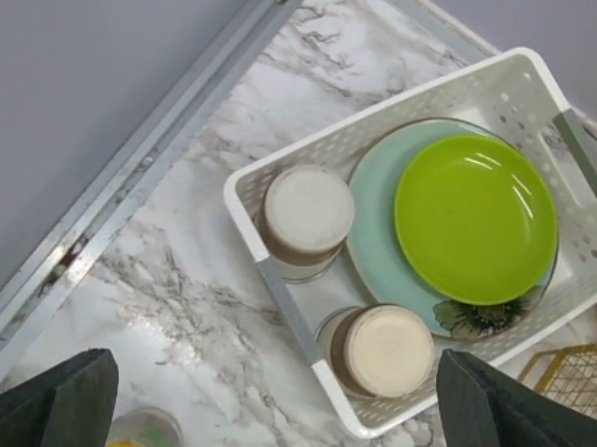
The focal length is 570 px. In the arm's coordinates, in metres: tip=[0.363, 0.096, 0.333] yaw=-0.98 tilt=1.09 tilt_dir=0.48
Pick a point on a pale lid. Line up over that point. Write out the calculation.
Pale lid: pixel (307, 201)
Spot straight below the gripper: (207, 393)
Offset right in the image ≈ 0.061 m
Offset up in the image ≈ 0.132 m
Image right, in the arm's axes = (cos(yaw), sin(yaw)) = (cos(-0.98), sin(-0.98)) = (0.557, -0.830)
Image up, in the arm's axes = (-sin(yaw), cos(yaw)) = (0.830, 0.557)
Move = offset right × image right + offset up × image up = 0.061 × (0.557, -0.830) + 0.132 × (0.830, 0.557) = (0.144, 0.023) m
Target = tip + move = (0.363, 0.096) + (0.144, 0.023) = (0.507, 0.119) m
Length of the move = √(0.144² + 0.023²) = 0.146 m
Lined up before moving (within 0.02 m)? 0.146 ≥ 0.02, so no
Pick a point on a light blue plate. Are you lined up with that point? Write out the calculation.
Light blue plate: pixel (381, 266)
Spot straight below the gripper: (207, 393)
Offset right in the image ≈ 0.141 m
Offset up in the image ≈ 0.106 m
Image right, in the arm's axes = (cos(yaw), sin(yaw)) = (cos(-0.98), sin(-0.98)) = (0.557, -0.830)
Image up, in the arm's axes = (-sin(yaw), cos(yaw)) = (0.830, 0.557)
Move = offset right × image right + offset up × image up = 0.141 × (0.557, -0.830) + 0.106 × (0.830, 0.557) = (0.167, -0.058) m
Target = tip + move = (0.363, 0.096) + (0.167, -0.058) = (0.530, 0.038) m
Length of the move = √(0.167² + (-0.058)²) = 0.177 m
Lined up (within 0.02 m)? 0.177 ≥ 0.02, so no
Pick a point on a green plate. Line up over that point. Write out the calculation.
Green plate: pixel (476, 219)
Spot straight below the gripper: (207, 393)
Offset right in the image ≈ 0.227 m
Offset up in the image ≈ 0.152 m
Image right, in the arm's axes = (cos(yaw), sin(yaw)) = (cos(-0.98), sin(-0.98)) = (0.557, -0.830)
Image up, in the arm's axes = (-sin(yaw), cos(yaw)) = (0.830, 0.557)
Move = offset right × image right + offset up × image up = 0.227 × (0.557, -0.830) + 0.152 × (0.830, 0.557) = (0.253, -0.104) m
Target = tip + move = (0.363, 0.096) + (0.253, -0.104) = (0.616, -0.008) m
Length of the move = √(0.253² + (-0.104)²) = 0.274 m
Lined up before moving (within 0.02 m)? 0.274 ≥ 0.02, so no
